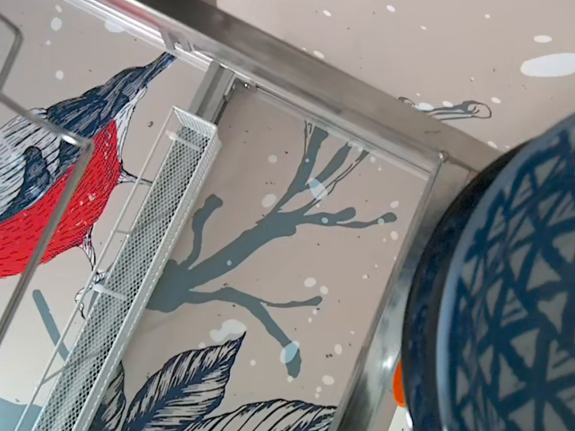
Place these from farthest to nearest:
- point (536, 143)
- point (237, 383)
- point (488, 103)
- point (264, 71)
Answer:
1. point (237, 383)
2. point (488, 103)
3. point (264, 71)
4. point (536, 143)

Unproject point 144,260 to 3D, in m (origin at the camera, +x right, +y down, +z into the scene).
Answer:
(-0.162, 0.050, 0.633)

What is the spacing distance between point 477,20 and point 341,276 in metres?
0.360

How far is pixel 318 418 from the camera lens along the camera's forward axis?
0.657 metres

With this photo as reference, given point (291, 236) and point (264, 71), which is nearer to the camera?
point (264, 71)

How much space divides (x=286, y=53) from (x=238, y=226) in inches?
19.78

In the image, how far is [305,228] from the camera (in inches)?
26.89

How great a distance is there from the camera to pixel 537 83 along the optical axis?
1.434 feet

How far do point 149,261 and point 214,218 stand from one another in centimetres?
9.8

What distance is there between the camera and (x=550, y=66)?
0.407 m

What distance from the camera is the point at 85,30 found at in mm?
704

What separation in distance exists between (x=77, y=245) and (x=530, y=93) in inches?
21.54

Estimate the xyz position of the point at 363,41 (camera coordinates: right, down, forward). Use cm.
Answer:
(8.2, -16.9, 53.2)

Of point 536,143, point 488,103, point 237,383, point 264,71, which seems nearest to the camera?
point 536,143

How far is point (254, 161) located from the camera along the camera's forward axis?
0.692 metres

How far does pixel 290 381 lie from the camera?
0.662m

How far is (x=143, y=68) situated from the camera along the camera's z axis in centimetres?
69.9

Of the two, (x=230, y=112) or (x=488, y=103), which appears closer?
(x=488, y=103)

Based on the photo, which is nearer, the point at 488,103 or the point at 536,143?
the point at 536,143

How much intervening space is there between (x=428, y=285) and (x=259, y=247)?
56.8cm

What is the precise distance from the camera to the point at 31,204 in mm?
684

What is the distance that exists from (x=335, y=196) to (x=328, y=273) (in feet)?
0.317

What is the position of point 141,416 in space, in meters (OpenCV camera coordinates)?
(-0.172, 0.231, 0.659)
